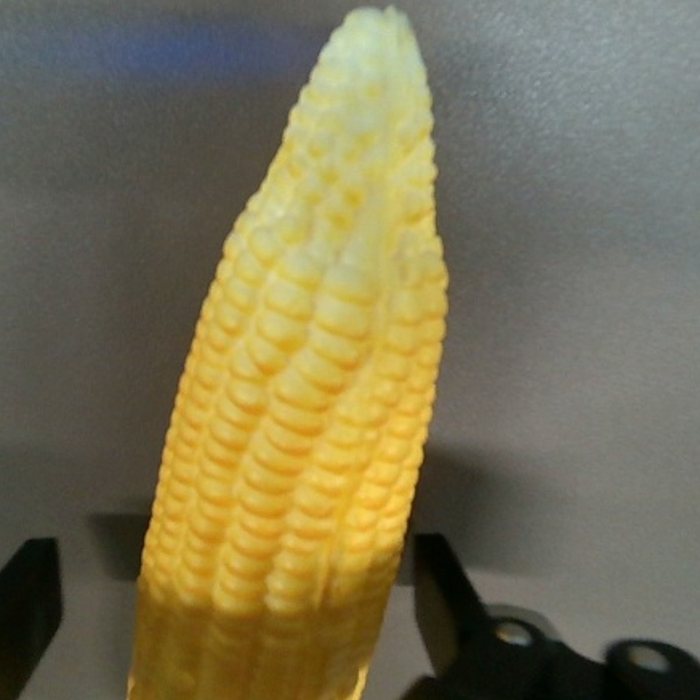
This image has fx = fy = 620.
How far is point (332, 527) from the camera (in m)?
0.10
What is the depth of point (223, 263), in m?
0.10
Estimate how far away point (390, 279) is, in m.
0.09
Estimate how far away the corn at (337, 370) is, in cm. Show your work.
Real span: about 3.9 cm
Endpoints: (194, 340), (433, 391)
Apparent span = sqrt((433 - 194)^2 + (391 - 340)^2) = 244 px
Distance = focal length * real span / apparent span = 620 * 3.9 / 244 = 9.9 cm
